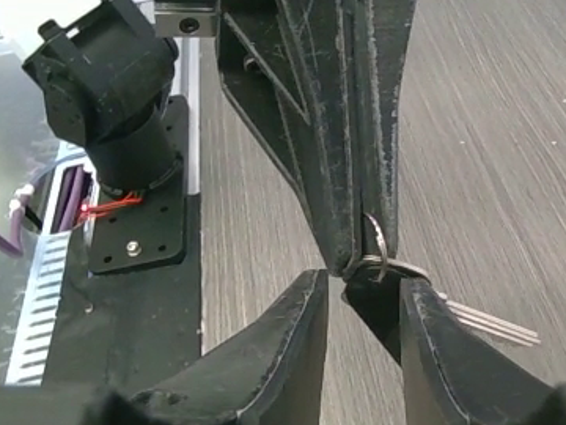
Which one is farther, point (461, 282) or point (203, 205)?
point (203, 205)

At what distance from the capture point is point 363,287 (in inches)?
6.00

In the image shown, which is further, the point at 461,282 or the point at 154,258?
the point at 154,258

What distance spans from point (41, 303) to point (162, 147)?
143 mm

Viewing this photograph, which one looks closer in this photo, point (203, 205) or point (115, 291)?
point (115, 291)

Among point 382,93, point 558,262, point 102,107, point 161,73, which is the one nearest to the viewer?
point 382,93

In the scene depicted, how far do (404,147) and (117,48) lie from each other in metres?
0.23

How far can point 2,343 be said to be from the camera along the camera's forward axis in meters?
0.44

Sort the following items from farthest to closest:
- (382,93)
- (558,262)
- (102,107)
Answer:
1. (102,107)
2. (558,262)
3. (382,93)

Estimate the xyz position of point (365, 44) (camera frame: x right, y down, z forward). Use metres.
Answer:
(0.020, -0.039, 0.144)

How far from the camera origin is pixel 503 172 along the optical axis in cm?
45.6

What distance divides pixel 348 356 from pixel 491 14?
0.40 meters

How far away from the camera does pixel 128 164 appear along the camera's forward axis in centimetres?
48.2

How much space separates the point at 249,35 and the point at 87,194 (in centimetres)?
40.0

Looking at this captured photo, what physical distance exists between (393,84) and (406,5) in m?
0.02

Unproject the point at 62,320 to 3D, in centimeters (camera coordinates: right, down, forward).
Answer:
(-15.0, 7.4, 44.6)

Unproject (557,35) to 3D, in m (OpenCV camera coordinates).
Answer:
(0.262, -0.170, 0.560)

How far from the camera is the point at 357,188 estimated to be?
0.15 metres

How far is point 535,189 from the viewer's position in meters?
0.44

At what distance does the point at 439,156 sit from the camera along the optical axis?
0.48 metres

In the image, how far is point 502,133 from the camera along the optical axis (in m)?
0.48

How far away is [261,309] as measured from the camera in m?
0.42

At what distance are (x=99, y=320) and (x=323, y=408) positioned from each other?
171mm
